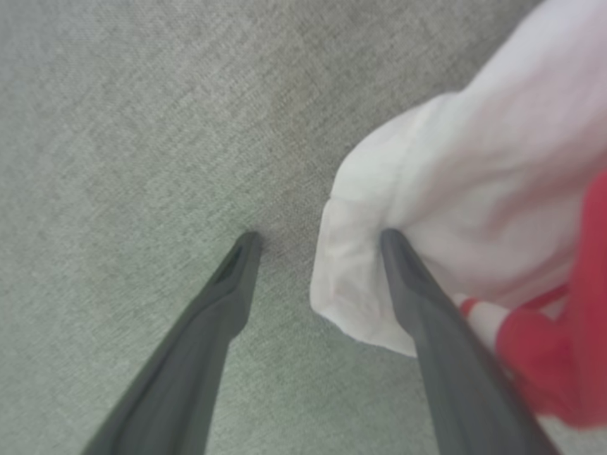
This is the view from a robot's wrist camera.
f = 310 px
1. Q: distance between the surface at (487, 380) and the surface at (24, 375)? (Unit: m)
0.191 m
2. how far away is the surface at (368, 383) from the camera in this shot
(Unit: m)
0.104 m
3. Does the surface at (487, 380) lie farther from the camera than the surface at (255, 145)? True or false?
False
